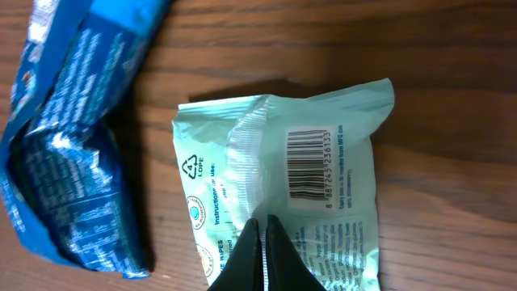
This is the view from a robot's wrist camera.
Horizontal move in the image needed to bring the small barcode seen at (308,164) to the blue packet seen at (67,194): left.
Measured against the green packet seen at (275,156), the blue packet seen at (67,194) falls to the left in the image.
